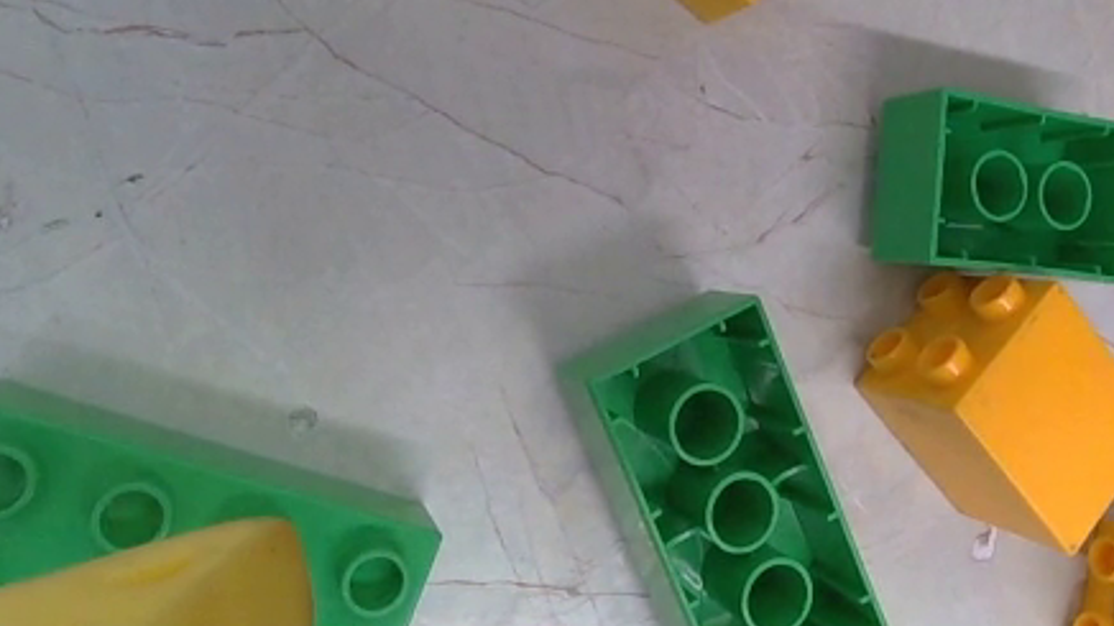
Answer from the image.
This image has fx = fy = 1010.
Q1. Would the right arm have the shorter reach to the green lego located at 990,182, if arms stood at the photo's left and right edges?
(A) yes
(B) no
A1. A

Q2. If a depth map placed the green lego located at 990,182 at the distance where the green brick located at 42,481 really is, would the mapped distance for the green lego located at 990,182 be too high or too low?
(A) too low
(B) too high
A2. A

Q3. If this photo were flipped top-to-bottom, would the orange lego located at 1002,387 be to the left or right of the green brick located at 42,481?
(A) right
(B) left
A3. A

Q4. Which object has less sideways clearance from the picture's left border, the green brick located at 42,481 or the orange lego located at 1002,387?
(A) the green brick
(B) the orange lego
A4. A

